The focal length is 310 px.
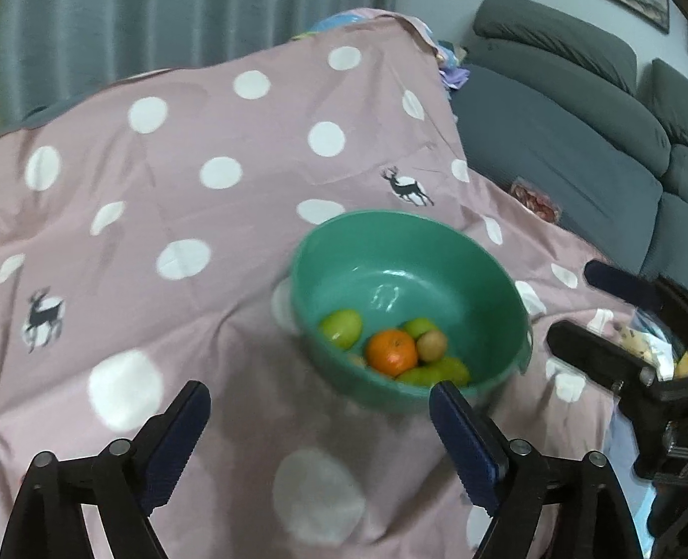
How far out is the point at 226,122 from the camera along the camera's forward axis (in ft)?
1.50

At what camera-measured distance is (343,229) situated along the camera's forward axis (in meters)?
0.29

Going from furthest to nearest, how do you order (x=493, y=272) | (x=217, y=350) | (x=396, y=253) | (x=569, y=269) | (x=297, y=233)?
(x=569, y=269) > (x=297, y=233) > (x=396, y=253) > (x=493, y=272) > (x=217, y=350)

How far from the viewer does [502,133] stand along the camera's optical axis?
593 millimetres

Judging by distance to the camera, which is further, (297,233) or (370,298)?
(297,233)

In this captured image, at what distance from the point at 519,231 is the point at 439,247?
0.36 metres

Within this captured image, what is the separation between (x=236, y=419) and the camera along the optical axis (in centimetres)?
19.8

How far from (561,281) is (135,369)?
2.085ft

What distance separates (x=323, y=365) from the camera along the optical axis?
224 millimetres

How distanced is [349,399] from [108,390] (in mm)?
199

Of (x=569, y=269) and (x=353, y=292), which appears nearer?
(x=353, y=292)

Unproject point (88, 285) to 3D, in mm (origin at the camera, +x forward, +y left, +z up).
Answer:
(267, 296, -2)

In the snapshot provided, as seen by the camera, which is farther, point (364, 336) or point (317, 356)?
point (364, 336)

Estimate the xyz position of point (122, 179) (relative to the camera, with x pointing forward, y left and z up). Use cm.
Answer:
(37.6, 34.6, 16.6)

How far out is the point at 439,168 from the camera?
0.56m

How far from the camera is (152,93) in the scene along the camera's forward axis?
1.236 ft

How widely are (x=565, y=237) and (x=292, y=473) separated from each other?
0.62 metres

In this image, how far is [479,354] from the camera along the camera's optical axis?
0.27m

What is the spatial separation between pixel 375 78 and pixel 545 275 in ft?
1.57

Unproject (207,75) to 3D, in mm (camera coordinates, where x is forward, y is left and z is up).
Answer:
(432, 239, 382)

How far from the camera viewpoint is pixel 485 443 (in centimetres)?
7.1

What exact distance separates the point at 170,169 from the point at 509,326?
20.04 inches

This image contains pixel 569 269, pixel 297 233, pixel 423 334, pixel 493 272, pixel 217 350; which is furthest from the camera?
pixel 569 269
